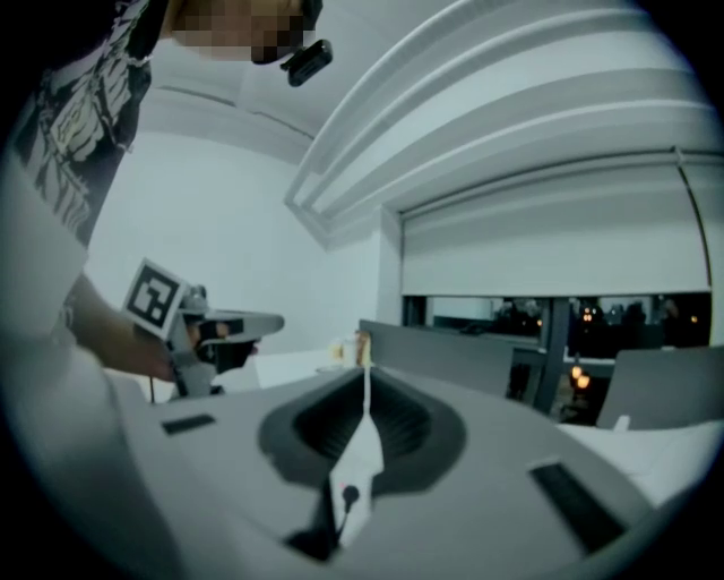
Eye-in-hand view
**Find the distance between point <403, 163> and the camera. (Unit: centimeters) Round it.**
It's roughly 94 cm from the lens.

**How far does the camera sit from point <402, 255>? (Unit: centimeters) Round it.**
Around 122 cm.

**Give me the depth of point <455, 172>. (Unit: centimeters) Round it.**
It's 73 cm away.

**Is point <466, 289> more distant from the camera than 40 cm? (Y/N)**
Y

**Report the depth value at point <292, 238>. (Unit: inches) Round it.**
Somewhere near 59 in.

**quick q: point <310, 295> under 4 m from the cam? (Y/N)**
Y

